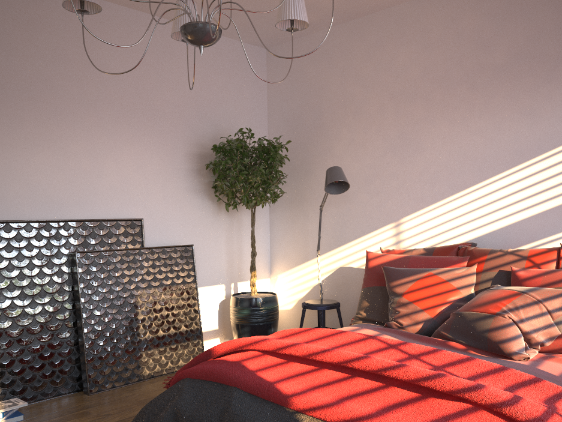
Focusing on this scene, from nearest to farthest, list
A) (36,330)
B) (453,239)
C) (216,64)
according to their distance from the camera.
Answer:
(36,330) < (453,239) < (216,64)

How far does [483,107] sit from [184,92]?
2.46 meters

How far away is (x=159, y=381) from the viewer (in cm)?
398

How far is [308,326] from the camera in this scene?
16.5 ft

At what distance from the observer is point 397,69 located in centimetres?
435

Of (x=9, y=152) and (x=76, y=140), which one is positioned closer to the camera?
(x=9, y=152)

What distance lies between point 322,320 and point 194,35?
2833mm

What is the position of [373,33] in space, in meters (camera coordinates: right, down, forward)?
(0.77, -1.47, 4.51)

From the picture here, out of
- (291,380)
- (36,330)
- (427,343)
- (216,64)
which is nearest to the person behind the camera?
(291,380)

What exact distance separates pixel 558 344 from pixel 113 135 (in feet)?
11.1

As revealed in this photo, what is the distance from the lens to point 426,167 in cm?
416

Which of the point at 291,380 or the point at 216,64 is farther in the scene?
the point at 216,64

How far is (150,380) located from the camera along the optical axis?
400 cm

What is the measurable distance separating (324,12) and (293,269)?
91.4 inches

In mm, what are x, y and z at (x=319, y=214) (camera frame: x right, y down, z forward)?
(335, 27, 4562)

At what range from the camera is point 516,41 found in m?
3.69

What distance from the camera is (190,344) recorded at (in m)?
4.35

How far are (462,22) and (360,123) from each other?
1103 millimetres

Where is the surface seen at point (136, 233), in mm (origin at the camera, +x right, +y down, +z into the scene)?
(-1147, 182, 4226)

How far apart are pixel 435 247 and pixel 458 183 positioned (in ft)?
1.71

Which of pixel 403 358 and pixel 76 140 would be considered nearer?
pixel 403 358

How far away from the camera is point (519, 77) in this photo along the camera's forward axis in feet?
12.0

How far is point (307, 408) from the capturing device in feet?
6.73
